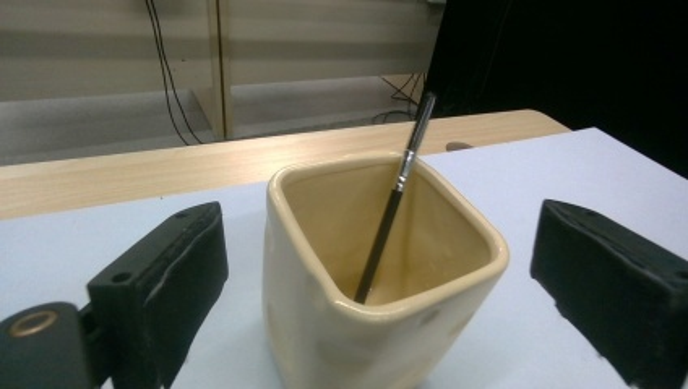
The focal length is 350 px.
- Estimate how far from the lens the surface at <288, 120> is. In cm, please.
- approximately 166.5 centimeters
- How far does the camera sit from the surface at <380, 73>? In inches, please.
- approximately 66.7 inches
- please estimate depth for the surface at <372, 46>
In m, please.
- approximately 1.570 meters
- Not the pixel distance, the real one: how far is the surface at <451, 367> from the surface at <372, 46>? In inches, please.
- approximately 61.5 inches
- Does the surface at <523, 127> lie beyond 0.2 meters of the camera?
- yep
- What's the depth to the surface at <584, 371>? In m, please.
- approximately 0.222 meters
